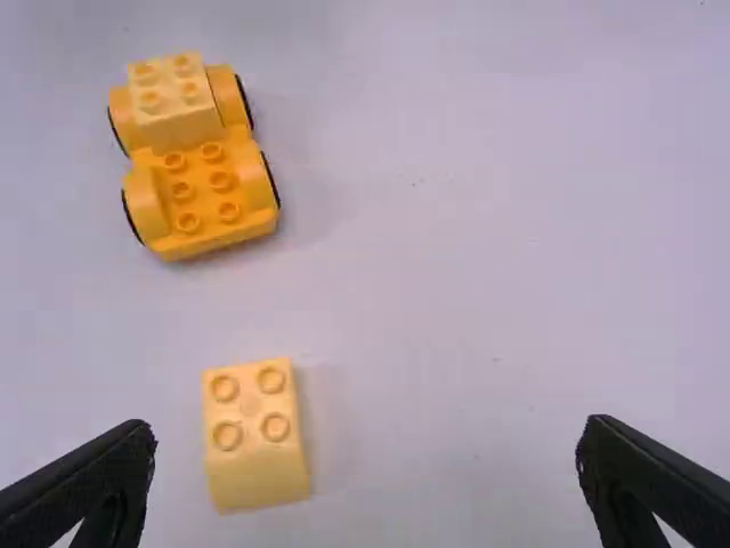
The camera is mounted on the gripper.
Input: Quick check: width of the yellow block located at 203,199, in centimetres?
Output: approximately 5.5 cm
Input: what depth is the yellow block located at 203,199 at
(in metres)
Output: approximately 0.187 m
